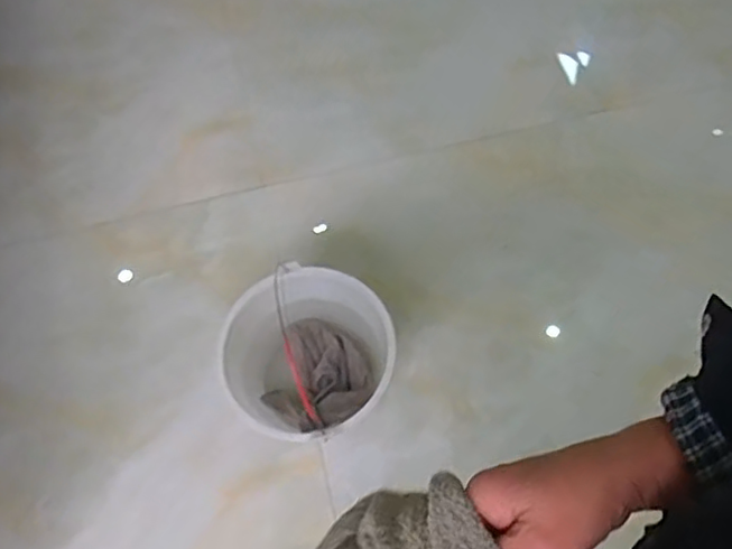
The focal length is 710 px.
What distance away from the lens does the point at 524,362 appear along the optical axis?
1.419 m

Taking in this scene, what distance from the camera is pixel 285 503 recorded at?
4.299ft

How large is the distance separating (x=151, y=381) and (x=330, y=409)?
1.326 ft

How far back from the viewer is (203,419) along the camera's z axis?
4.522ft

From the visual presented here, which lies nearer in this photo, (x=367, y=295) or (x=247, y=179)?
(x=367, y=295)

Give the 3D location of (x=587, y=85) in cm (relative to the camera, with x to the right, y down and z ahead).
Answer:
(52.0, -44.2, 162.3)

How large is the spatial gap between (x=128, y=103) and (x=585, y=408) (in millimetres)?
1177

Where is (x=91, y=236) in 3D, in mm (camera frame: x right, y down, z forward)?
(-554, -76, 1490)

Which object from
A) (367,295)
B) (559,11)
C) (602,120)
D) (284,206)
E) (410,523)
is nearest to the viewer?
(410,523)

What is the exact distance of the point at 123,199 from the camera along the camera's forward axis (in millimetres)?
1537

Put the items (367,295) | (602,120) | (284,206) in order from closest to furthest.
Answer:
(367,295) → (284,206) → (602,120)

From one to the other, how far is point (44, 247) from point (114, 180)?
0.645ft

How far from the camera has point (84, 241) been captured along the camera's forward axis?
4.869 feet

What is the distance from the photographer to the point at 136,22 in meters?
1.764

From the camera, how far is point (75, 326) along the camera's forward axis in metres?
1.403

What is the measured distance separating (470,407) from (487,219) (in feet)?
1.361

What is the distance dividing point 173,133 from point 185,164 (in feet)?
0.254

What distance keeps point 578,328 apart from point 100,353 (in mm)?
956

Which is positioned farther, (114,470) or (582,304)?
(582,304)

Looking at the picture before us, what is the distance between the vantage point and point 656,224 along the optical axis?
1.561 m

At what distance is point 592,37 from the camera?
5.697 feet

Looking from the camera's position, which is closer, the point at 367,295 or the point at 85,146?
the point at 367,295

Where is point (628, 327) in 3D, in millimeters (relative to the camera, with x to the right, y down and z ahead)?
(561, 114, 1477)
